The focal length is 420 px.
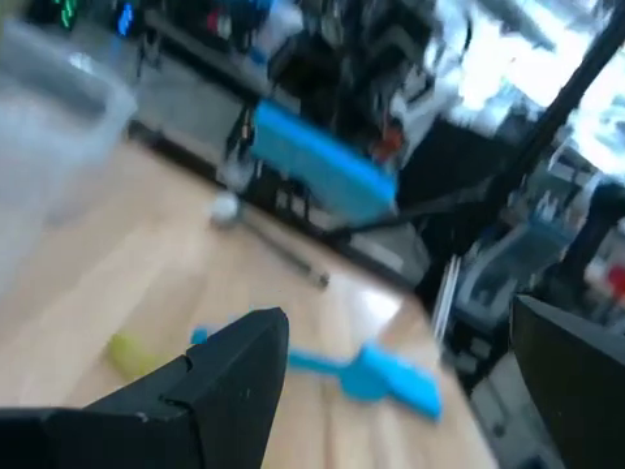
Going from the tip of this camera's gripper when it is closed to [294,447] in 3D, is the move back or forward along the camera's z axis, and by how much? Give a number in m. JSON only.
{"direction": "forward", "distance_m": 0.221}

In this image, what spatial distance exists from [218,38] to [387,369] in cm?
96.7

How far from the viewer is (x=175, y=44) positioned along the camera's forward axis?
3.622ft

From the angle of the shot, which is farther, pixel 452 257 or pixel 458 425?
pixel 452 257

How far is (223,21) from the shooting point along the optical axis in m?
1.163

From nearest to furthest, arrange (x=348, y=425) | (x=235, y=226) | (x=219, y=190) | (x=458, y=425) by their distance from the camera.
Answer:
1. (x=348, y=425)
2. (x=458, y=425)
3. (x=235, y=226)
4. (x=219, y=190)

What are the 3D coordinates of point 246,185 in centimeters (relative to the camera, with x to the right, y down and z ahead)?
(-11.2, -8.5, 75.1)

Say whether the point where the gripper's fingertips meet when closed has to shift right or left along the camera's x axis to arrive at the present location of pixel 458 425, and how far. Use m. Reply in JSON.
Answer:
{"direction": "right", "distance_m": 0.154}

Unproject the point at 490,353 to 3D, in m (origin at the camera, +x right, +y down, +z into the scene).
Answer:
(0.369, 0.247, 0.836)

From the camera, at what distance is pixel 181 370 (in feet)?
0.234

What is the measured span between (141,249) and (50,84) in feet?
0.557

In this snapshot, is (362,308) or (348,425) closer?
(348,425)

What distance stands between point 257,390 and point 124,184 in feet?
1.740

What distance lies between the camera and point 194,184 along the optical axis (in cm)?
68.7

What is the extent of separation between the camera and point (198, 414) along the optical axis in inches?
2.47

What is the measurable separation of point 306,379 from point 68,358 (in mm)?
203

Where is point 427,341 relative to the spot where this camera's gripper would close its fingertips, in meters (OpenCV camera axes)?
(0.164, 0.152, 0.551)

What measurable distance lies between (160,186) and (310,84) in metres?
0.319

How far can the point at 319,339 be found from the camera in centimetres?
48.9

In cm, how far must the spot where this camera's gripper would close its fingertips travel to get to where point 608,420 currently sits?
5.2

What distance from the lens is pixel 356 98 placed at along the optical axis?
357mm

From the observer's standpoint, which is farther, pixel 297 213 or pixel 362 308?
pixel 297 213

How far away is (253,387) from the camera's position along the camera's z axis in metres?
0.082

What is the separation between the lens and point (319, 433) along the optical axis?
355mm

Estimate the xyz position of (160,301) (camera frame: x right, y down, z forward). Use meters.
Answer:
(-0.136, 0.061, 0.397)

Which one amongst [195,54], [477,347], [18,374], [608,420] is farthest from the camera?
[195,54]

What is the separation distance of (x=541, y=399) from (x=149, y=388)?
7.8 centimetres
